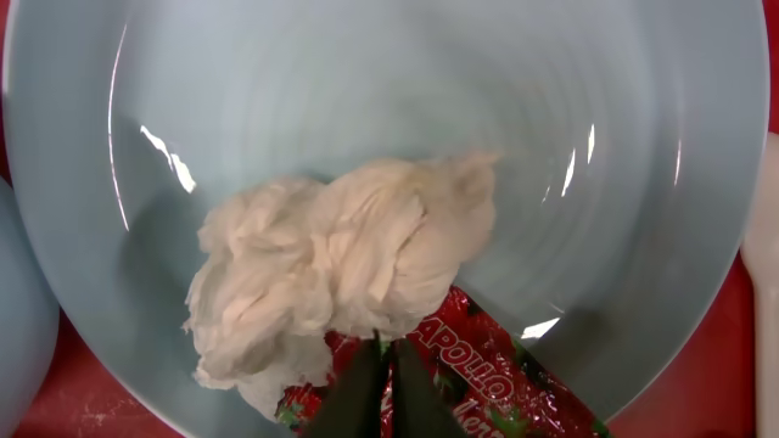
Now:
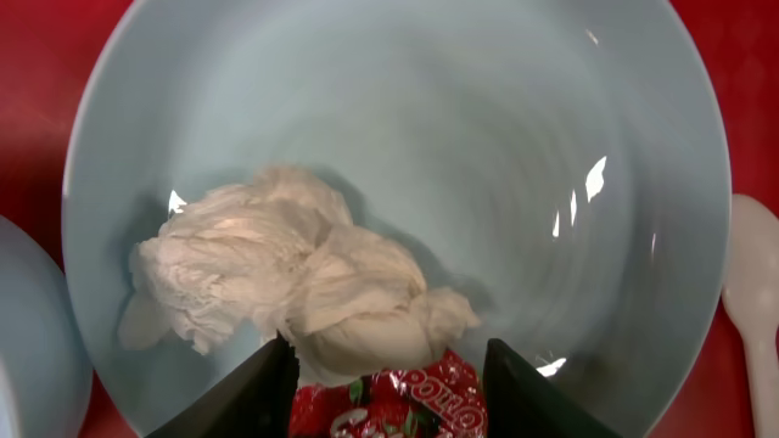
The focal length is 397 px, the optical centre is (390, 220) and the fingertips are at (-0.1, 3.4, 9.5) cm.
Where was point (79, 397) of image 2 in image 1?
[40, 334]
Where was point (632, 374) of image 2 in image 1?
[634, 328]
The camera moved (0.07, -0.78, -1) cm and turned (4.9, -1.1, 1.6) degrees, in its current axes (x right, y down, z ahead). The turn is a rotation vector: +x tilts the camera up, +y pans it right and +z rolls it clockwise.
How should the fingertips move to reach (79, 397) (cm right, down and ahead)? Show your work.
Match in image 1: (40, 334)
Lens distortion: small
Without the rotation = (40, 334) rotated by (-4.9, 1.1, -1.6) degrees = (47, 379)
Shift in x = 47 − 79 = -32 px
Pixels from centre = 47 − 390 = -343 px
Depth = (focal length × move right − pixels from centre × move ahead) / shift = (397 × 0.07 − (-343) × (-1)) / (-32) = (27.79 − 343) / (-32) = -315.21 / (-32) = 9.9 cm
Right of the camera = (x − centre x) × depth / focal length = (79 − 390) × 9.9 / 397 = -7.8 cm
Down from the camera = (y − centre y) × depth / focal length = (397 − 220) × 9.9 / 397 = 4.4 cm
From the fingertips = (right, down, depth) − fingertips = (-7.8, 4.4, 9.9) − (-0.1, 3.4, 9.5) = (-7.7, 1.0, 0.4) cm
Would the fingertips close on that exact spot? no
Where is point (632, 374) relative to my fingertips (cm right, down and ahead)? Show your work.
Match in image 1: (634, 328)
Lens distortion: small
Without the rotation = (634, 328) rotated by (-4.9, 1.1, -1.6) degrees = (655, 360)
Shift in x = 655 − 632 = 23 px
Pixels from centre = 655 − 390 = 265 px
Depth = (focal length × move right − pixels from centre × move ahead) / shift = (397 × 0.07 − 265 × (-1)) / 23 = (27.79 − (-265)) / 23 = 292.79 / 23 = 12.7 cm
Right of the camera ≈ 7.9 cm
Down from the camera ≈ 5.0 cm
From the fingertips = (right, down, depth) − fingertips = (7.9, 5.0, 12.7) − (-0.1, 3.4, 9.5) = (8.0, 1.6, 3.2) cm
Would the fingertips close on that exact spot? no
